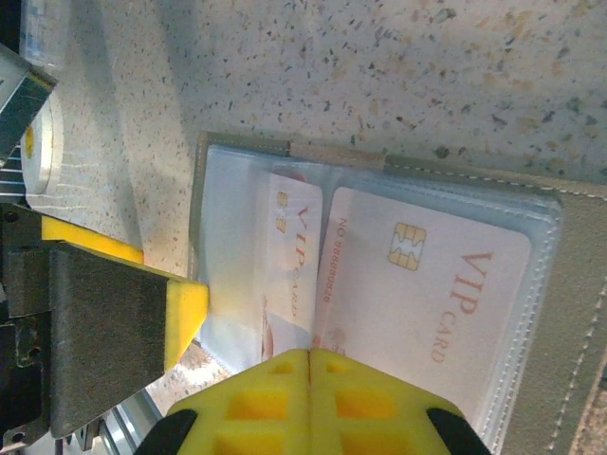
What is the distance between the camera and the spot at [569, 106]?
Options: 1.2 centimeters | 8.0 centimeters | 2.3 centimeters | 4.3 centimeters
8.0 centimeters

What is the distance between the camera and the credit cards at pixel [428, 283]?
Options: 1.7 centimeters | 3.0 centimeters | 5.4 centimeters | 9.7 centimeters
9.7 centimeters

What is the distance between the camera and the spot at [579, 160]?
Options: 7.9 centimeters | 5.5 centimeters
7.9 centimeters

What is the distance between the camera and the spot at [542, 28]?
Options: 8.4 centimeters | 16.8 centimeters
8.4 centimeters

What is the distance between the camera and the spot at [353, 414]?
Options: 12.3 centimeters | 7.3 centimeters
7.3 centimeters

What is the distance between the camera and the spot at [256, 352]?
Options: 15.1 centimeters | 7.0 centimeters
15.1 centimeters

